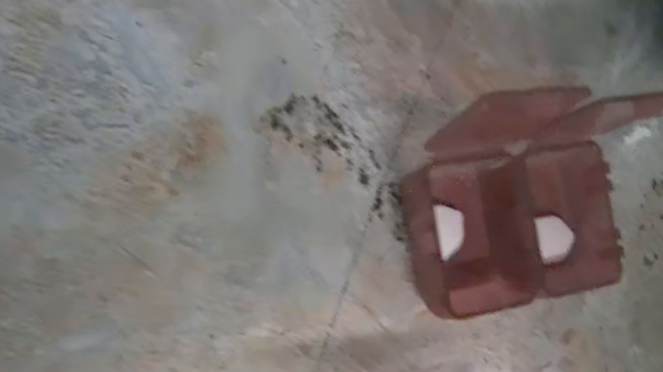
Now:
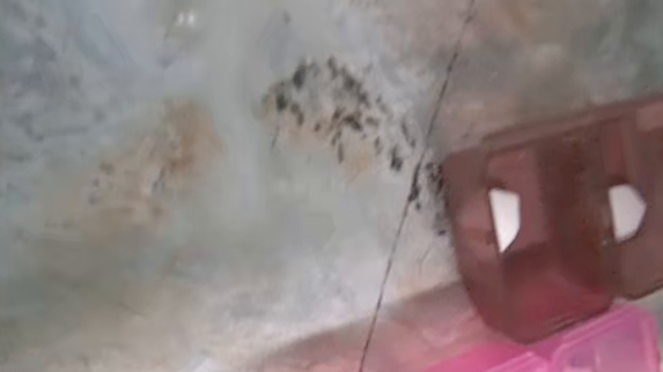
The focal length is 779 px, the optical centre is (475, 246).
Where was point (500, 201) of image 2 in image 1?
[444, 215]
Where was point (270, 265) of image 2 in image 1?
[256, 245]
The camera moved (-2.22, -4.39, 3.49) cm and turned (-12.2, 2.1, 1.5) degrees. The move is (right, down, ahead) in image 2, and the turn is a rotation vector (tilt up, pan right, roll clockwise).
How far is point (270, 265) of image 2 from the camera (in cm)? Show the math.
Same point in image 1: (256, 245)
Lens distortion: small
With the camera's turn undone = (256, 245) rotated by (12.2, -2.1, -1.5) degrees = (217, 82)
Parallax in y = 82 - 265 = -183 px
Pixels from centre = 82 - 246 = -164 px
Depth = (focal length * move down - pixels from centre * move ahead) / parallax = (779 * (-4.39) - (-164) * 3.49) / (-183) = (-3419.81 - (-572.36)) / (-183) = -2847.45 / (-183) = 15.6 cm
